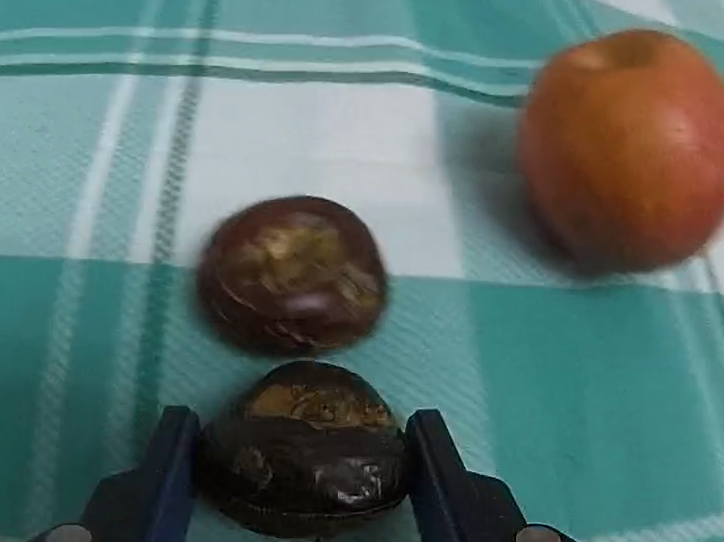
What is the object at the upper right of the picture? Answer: It is a red apple.
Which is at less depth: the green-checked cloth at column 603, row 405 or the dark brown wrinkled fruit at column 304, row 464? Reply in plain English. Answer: Of the two, the green-checked cloth at column 603, row 405 and the dark brown wrinkled fruit at column 304, row 464, the one nearest the camera is the dark brown wrinkled fruit.
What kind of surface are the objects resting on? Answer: They are resting on a green and white checked cloth.
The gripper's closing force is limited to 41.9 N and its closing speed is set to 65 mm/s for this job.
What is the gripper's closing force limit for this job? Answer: The closing force limit is 41.9 N.
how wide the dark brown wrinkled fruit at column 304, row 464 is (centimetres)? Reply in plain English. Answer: To fit around the dark brown wrinkled fruit at column 304, row 464, the fingers should spread 3.8 cm.
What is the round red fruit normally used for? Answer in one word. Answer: Eating
